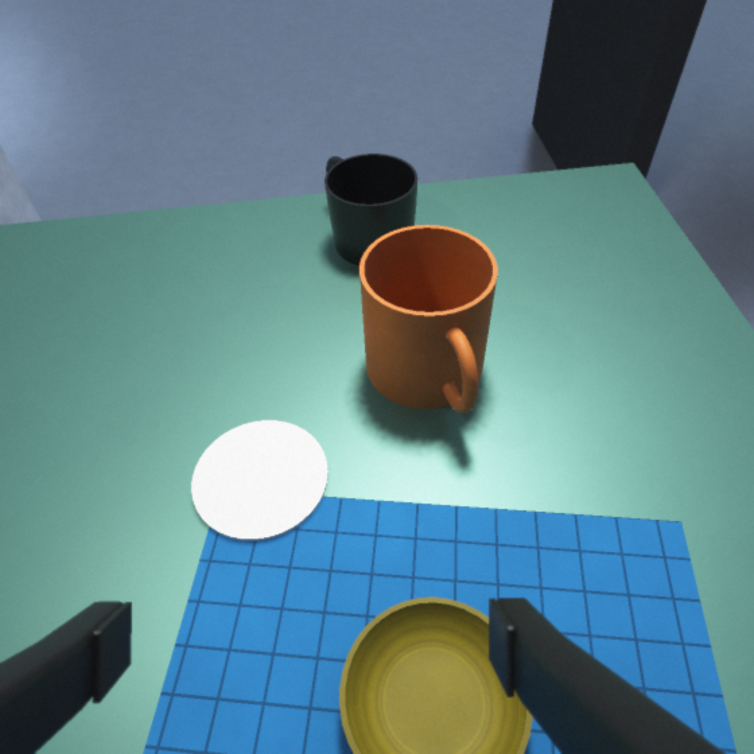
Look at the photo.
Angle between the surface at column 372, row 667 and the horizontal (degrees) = 39
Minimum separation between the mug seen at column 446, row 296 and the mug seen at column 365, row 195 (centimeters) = 7.1
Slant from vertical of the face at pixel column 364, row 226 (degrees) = 2
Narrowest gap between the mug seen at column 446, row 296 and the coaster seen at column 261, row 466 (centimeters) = 6.3
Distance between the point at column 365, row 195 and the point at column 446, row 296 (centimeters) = 16.2
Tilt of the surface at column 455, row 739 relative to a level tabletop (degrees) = 0
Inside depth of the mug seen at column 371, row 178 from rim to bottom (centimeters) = 6.5
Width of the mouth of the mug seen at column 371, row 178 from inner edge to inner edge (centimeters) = 7.5
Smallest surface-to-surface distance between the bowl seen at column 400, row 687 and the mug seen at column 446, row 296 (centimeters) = 12.0
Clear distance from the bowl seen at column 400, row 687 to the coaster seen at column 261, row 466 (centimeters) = 8.4
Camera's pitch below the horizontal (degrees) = 50
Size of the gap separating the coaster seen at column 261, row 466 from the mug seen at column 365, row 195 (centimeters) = 18.2
